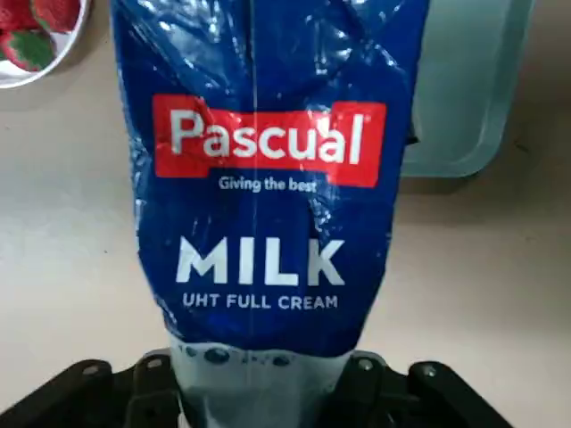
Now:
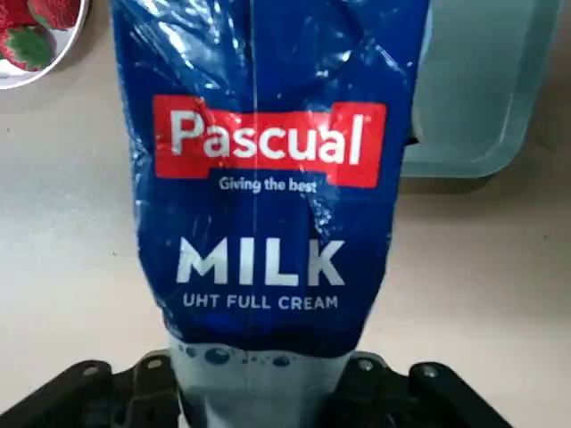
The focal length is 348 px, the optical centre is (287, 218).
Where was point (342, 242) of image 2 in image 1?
moved
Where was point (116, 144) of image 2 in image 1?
[115, 146]
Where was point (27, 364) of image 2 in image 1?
[19, 367]
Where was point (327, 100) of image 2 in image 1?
moved
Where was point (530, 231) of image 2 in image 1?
[513, 230]
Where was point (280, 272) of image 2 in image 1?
moved
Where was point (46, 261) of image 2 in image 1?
[43, 261]
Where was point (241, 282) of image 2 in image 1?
moved
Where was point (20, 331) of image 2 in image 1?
[14, 332]
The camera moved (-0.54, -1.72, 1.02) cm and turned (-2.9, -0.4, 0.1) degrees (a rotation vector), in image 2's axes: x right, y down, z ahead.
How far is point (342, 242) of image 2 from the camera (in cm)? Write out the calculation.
Same point in image 1: it moved, so can't triangulate
Estimated depth ≈ 8.0 cm
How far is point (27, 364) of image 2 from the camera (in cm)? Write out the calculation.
Same point in image 1: (19, 367)
Lens distortion: small
With the camera's turn undone = (19, 367) rotated by (2.9, 0.4, -0.1) degrees = (28, 346)
Shift in y = 346 − 364 = -18 px
Pixels from centre = 346 − 218 = 128 px
Depth = (focal length × move down − pixels from centre × move ahead) ÷ shift = (348 × (-1.72) − 128 × 1.02) ÷ (-18) = (-598.56 − 130.56) ÷ (-18) = -729.12 ÷ (-18) = 40.5 cm
